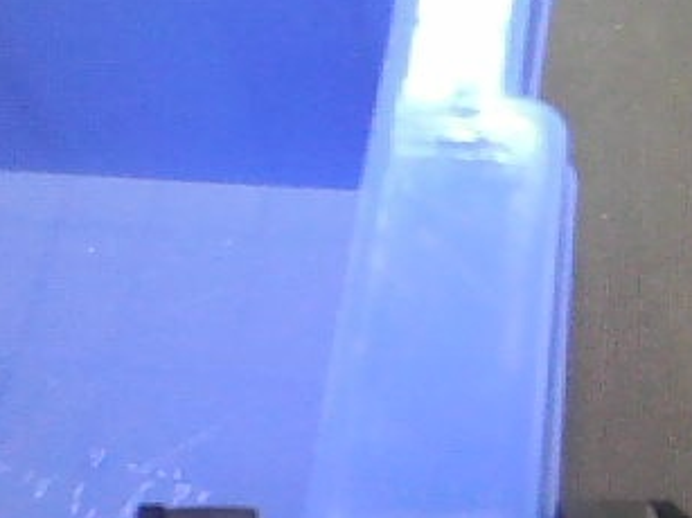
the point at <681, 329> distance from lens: 22.8 inches
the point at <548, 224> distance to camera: 4.6 inches
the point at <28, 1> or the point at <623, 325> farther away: the point at <623, 325>
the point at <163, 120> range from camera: 12.4 inches
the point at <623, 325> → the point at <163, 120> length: 13.5 inches
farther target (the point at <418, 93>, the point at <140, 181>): the point at <140, 181>
